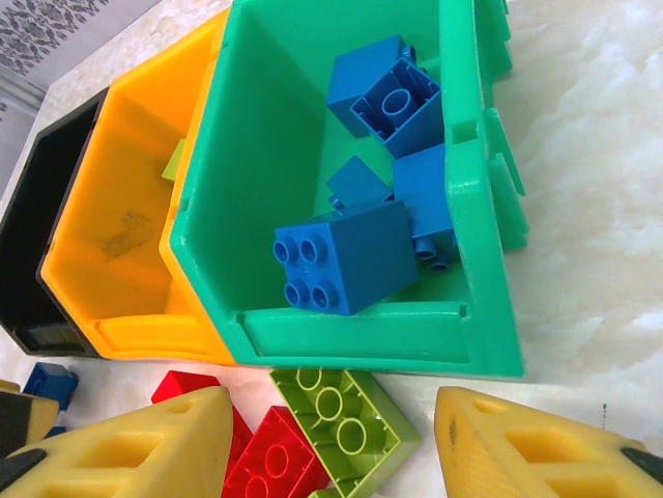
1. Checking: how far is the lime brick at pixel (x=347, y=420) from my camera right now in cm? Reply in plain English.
Somewhere near 15.7 cm.
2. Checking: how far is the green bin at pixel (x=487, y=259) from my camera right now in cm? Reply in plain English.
Somewhere near 10.7 cm.
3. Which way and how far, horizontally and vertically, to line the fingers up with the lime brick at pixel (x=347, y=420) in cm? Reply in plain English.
Approximately 0.6 cm right and 5.4 cm down.
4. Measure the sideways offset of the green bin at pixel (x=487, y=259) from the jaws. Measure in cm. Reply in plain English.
My estimate is 4.1 cm right.
